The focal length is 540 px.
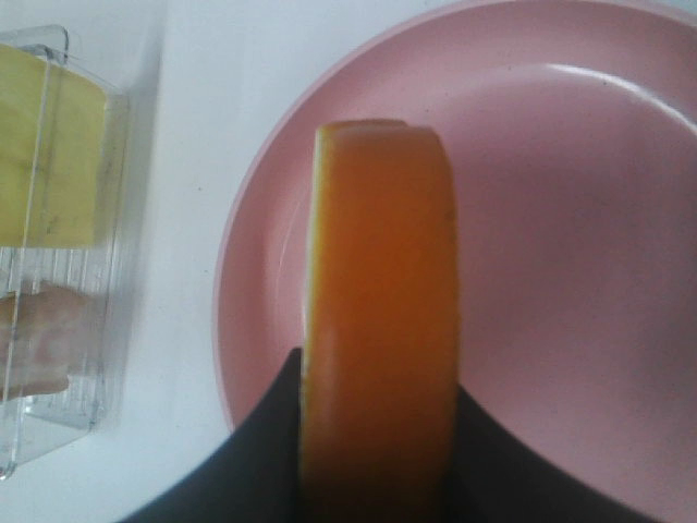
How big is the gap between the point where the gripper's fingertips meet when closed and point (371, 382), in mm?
52

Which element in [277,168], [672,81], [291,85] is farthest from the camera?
[291,85]

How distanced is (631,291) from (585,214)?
0.03 m

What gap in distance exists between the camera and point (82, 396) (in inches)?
10.26

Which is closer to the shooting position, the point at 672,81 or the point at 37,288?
the point at 672,81

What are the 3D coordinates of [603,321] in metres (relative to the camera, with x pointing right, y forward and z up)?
(0.082, 0.177, -0.026)

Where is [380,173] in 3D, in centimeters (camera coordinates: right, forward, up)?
(0.4, 7.7, 1.0)

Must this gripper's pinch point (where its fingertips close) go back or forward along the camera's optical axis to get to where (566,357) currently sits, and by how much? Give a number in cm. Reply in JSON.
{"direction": "forward", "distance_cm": 6.0}

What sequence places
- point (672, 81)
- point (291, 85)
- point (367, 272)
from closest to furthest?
point (367, 272) → point (672, 81) → point (291, 85)

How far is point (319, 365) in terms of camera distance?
71 mm

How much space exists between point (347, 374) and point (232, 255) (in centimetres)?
14.8

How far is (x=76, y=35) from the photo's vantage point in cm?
30.0

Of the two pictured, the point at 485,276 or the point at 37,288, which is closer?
the point at 485,276

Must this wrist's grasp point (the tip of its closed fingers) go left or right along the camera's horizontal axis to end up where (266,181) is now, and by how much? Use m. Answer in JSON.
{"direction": "left", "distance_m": 0.032}

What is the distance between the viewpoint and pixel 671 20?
6.21 inches

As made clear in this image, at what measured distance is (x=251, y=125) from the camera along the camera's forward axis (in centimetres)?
24.9

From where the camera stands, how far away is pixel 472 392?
19.3 centimetres

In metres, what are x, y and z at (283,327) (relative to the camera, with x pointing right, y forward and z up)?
(-0.026, 0.220, -0.034)

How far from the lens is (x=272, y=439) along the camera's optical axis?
81 mm

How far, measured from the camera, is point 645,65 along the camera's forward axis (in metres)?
0.17

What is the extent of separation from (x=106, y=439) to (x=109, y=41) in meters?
0.20

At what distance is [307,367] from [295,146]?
0.15 meters

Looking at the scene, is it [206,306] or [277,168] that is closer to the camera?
[277,168]

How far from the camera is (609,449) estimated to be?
0.17 metres

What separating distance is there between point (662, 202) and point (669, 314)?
35 millimetres

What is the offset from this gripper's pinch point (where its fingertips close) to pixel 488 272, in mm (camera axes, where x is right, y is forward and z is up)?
(49, 73, 20)

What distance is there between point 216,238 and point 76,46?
0.471ft
